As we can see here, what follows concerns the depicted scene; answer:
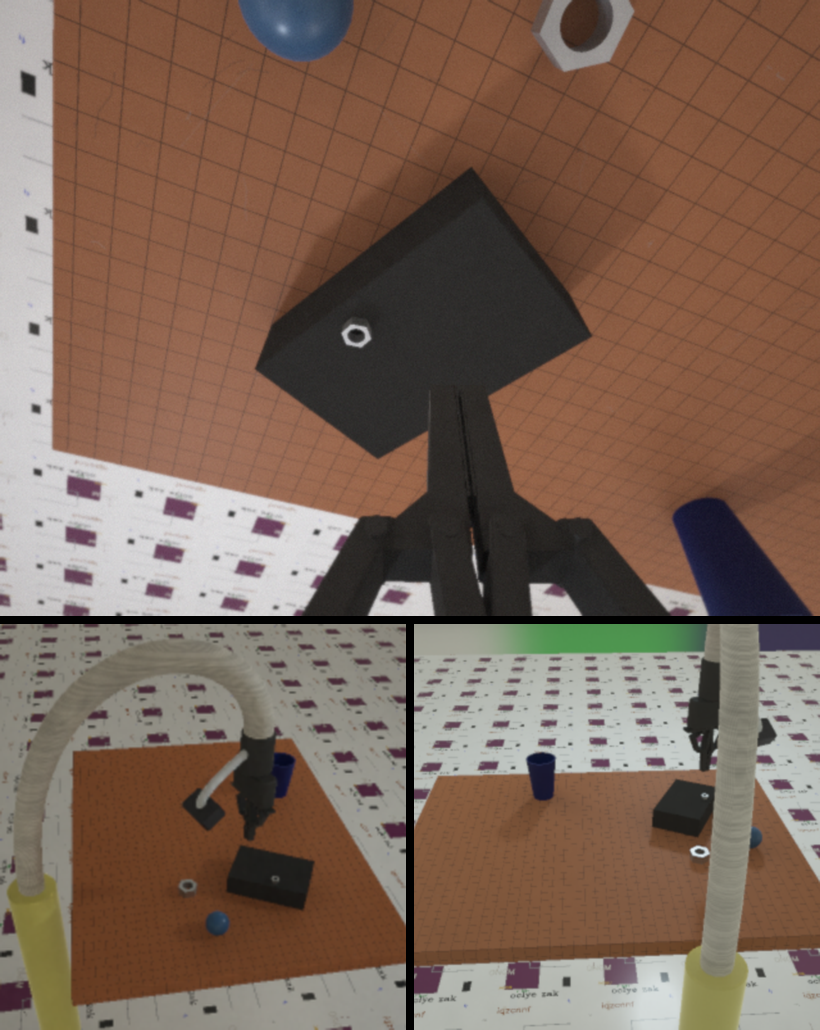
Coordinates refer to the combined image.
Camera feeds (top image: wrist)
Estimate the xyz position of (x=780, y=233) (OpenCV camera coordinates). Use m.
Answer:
(0.203, -0.040, 0.261)

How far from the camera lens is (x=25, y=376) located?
1398 millimetres

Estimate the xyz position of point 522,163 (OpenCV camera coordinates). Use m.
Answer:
(0.057, -0.072, 0.238)

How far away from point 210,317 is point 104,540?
7.009ft

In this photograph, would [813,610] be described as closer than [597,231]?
No

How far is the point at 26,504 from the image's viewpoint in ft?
5.728

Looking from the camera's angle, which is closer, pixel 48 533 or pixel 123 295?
pixel 123 295

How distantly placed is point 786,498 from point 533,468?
0.222 m

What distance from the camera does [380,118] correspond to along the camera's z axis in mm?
225

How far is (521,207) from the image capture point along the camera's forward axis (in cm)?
25.1

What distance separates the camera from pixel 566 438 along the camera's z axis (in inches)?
13.88

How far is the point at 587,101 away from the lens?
22.2 centimetres

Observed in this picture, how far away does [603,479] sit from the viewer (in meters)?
0.381

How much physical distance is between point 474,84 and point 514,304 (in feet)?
0.342

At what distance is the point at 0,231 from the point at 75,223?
120.2 centimetres

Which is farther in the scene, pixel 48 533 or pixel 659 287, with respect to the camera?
pixel 48 533

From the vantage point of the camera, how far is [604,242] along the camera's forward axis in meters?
0.263
